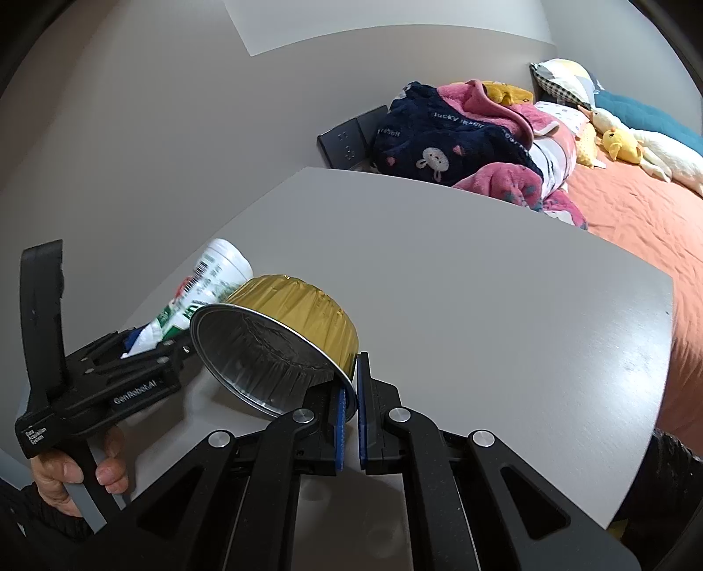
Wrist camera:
- farther object (the point at (547, 283) | the dark wall socket panel @ (347, 143)): dark wall socket panel @ (347, 143)
- the point at (429, 378) camera depth (meters): 0.128
- extra depth of the point at (251, 89) over the point at (496, 290) (meters): 0.143
- estimated depth of the point at (197, 425) (meters): 0.153
